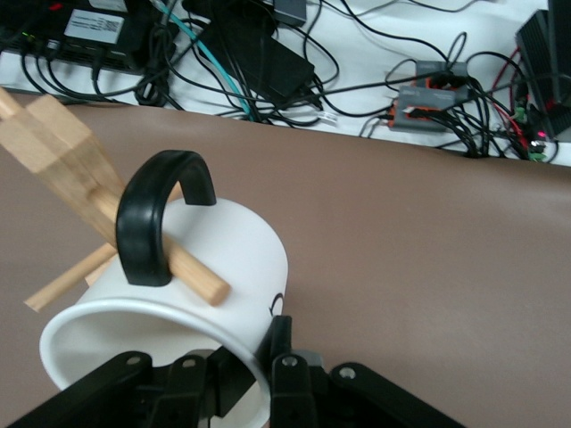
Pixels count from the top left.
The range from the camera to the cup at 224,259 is 144 mm.
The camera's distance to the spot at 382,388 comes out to 104 mm.
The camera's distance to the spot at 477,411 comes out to 436 mm.
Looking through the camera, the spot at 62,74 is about 527 mm away.
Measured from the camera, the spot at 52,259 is 435 mm away.
